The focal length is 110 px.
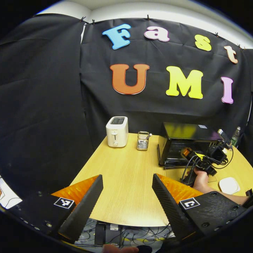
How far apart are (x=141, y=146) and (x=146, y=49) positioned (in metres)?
0.841

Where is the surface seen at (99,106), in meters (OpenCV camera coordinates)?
(-0.222, -0.189, 0.895)

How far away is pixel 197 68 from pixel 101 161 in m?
1.059

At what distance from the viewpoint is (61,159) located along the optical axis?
0.726 meters

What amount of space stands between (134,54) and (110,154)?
846 mm

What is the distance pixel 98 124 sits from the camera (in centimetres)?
96.3

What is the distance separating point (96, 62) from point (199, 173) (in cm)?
100.3

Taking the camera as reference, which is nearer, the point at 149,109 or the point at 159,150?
the point at 159,150

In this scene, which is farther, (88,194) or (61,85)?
(61,85)

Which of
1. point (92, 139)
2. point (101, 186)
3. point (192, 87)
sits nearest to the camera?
point (101, 186)

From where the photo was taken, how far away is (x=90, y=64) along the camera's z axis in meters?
0.737

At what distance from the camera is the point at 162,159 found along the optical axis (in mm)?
494

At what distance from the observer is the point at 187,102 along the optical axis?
2.637 ft

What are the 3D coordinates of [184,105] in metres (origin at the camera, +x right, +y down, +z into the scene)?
(0.470, -0.198, 0.818)

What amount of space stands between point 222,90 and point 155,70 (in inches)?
25.91

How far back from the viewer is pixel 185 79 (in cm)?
74.1

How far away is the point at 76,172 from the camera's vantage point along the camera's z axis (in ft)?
2.854

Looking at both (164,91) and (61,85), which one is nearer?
(61,85)

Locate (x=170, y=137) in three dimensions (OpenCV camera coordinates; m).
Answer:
(0.186, 0.052, 0.443)

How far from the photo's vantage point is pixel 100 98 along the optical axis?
2.797 feet

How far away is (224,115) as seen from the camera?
29.60 inches

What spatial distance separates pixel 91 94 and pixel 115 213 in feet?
2.898

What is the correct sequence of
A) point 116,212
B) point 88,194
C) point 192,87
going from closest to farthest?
point 88,194 < point 116,212 < point 192,87
